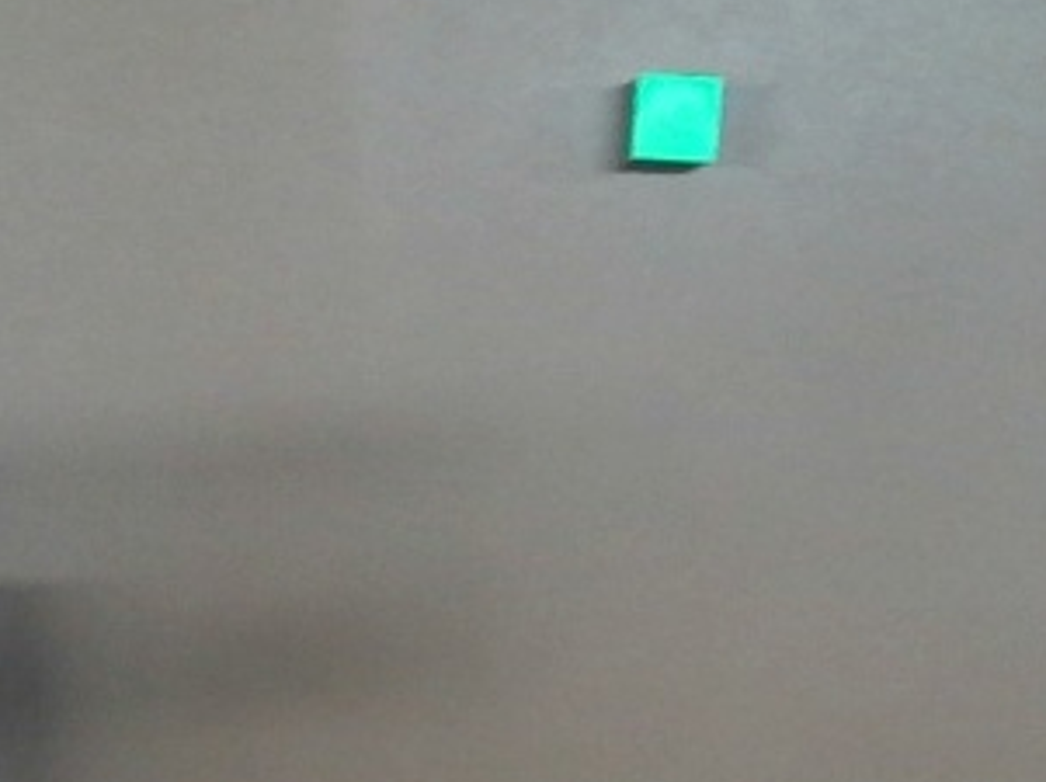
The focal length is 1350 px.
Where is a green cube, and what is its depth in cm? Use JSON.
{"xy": [675, 109], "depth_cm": 56.5}
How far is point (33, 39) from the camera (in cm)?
60.0
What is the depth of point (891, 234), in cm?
59.6
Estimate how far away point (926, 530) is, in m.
0.623
